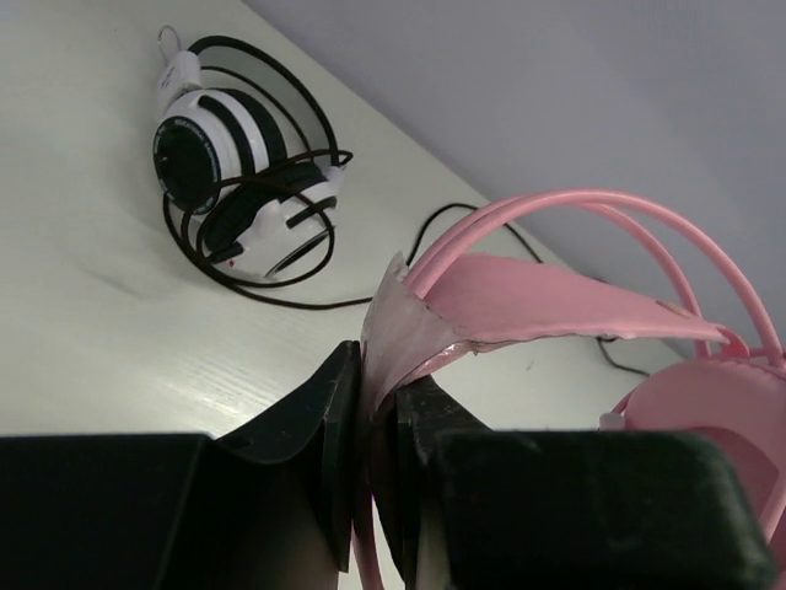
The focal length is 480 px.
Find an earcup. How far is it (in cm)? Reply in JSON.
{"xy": [233, 220], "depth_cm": 31.6}
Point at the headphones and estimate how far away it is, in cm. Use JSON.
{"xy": [254, 196], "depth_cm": 31.1}
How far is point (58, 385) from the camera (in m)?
0.29
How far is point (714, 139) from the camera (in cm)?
49.4
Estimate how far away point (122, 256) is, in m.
0.34
